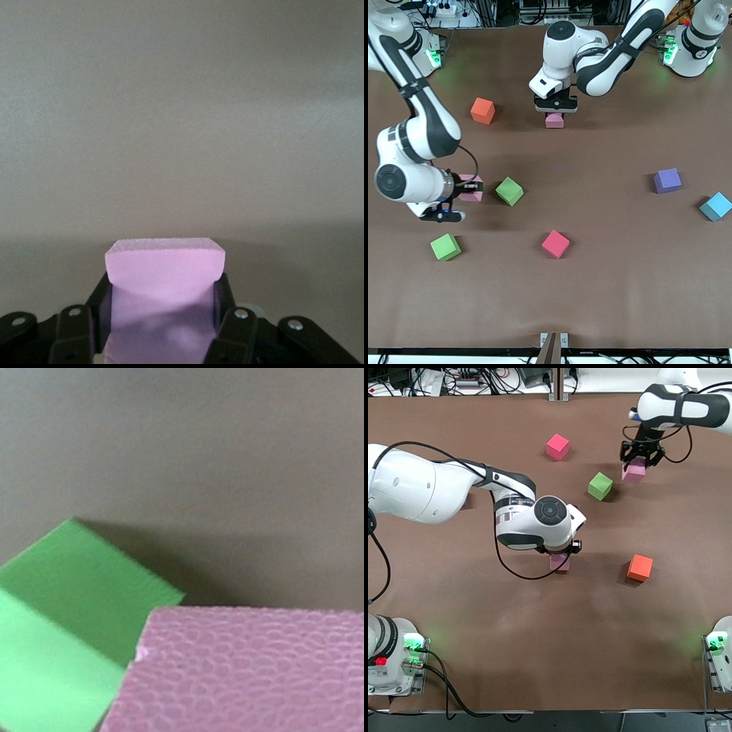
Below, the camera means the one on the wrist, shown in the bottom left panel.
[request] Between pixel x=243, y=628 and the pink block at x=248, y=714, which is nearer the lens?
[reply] The pink block at x=248, y=714.
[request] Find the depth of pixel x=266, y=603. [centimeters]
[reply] 26.2 cm.
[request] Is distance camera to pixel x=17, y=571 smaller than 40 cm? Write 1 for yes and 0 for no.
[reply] 1
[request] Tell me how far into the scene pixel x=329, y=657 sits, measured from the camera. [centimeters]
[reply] 13.7 cm.
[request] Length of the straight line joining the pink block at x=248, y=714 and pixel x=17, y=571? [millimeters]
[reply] 141 mm.
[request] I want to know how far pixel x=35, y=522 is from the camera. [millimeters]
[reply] 282 mm.
